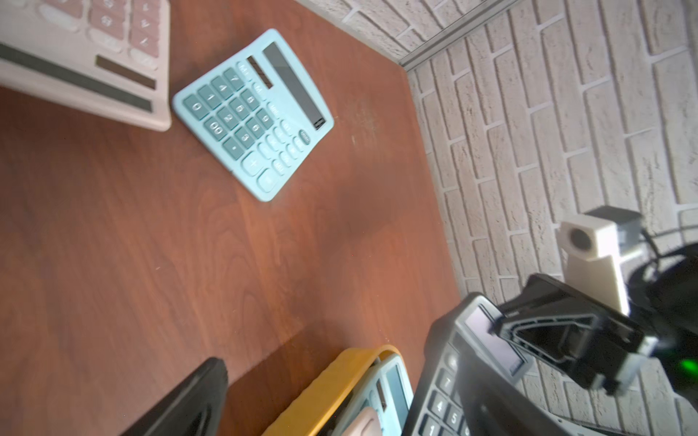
Q: What is the full left/right, up/down, forward/back move of the jaws toward the pink calculator in metres? Answer in a sentence.
A: Getting the fingertips onto the pink calculator requires moving 0.171 m to the left, 0.111 m up and 0.132 m forward.
